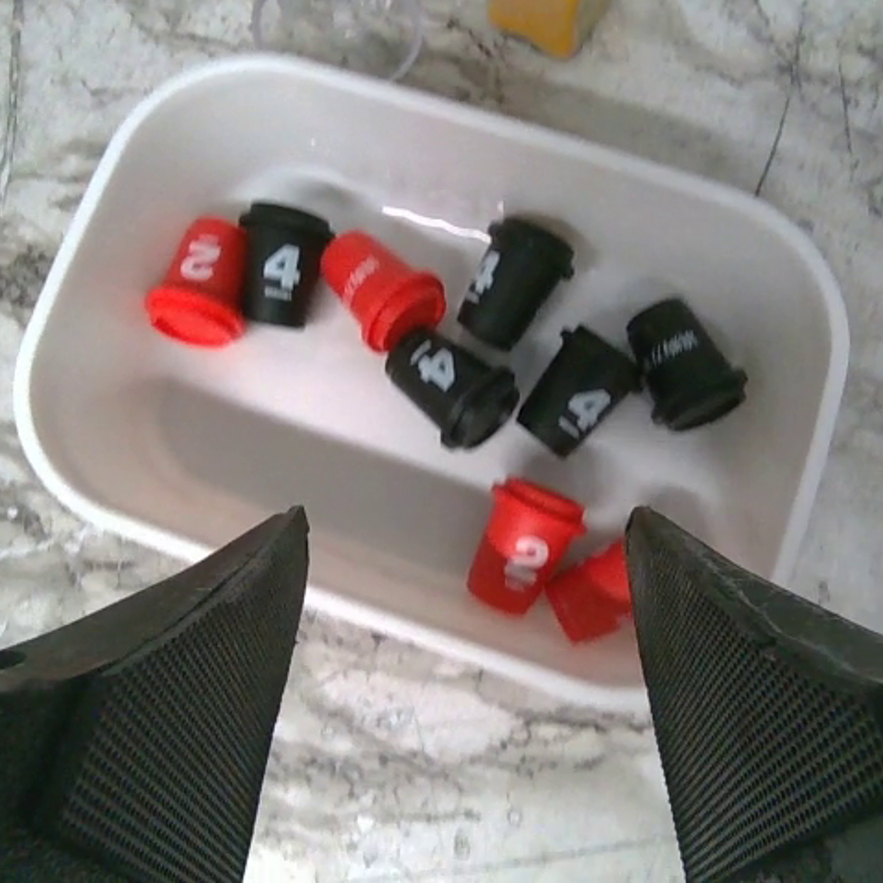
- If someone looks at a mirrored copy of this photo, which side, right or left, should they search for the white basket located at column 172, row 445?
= right
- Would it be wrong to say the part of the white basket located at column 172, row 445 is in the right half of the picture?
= yes
